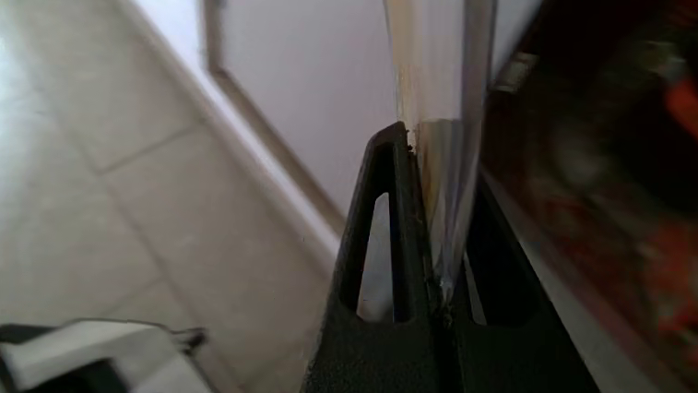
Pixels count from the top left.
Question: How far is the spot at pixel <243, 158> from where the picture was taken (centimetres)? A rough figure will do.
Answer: 146 cm

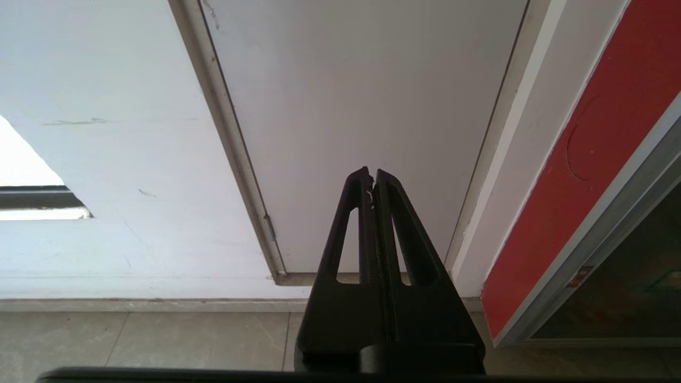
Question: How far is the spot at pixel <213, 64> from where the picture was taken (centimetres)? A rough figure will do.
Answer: 60 cm

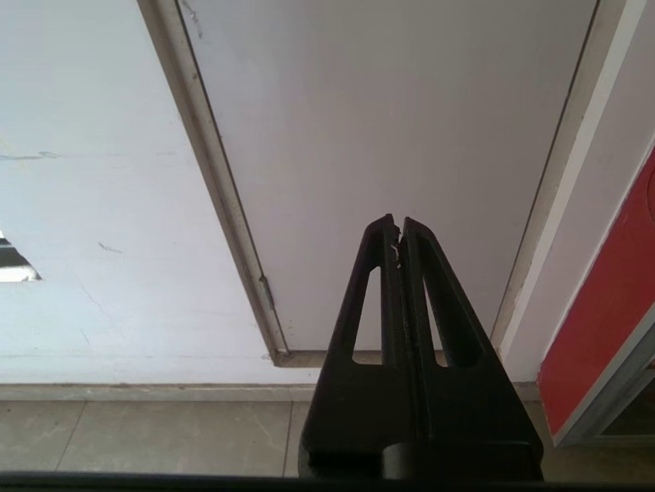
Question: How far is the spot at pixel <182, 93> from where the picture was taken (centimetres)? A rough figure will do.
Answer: 62 cm

